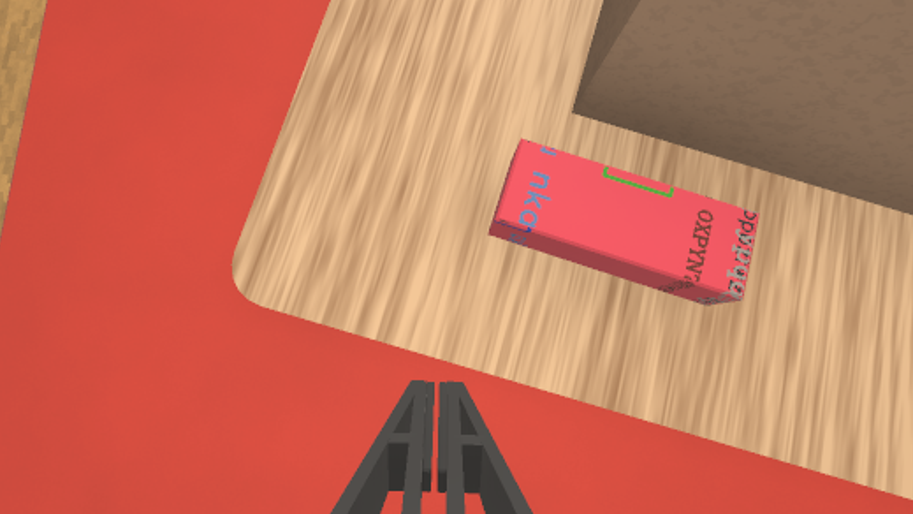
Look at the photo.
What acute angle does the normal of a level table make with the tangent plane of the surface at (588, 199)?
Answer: 90 degrees
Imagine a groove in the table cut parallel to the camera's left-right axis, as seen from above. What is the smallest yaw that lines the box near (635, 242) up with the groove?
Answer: 18 degrees
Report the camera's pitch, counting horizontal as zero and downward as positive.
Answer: 80 degrees
